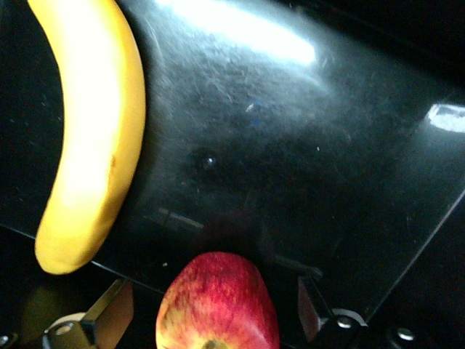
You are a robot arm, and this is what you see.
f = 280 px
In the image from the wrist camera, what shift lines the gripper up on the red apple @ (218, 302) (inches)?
right 0.1 / down 0.1
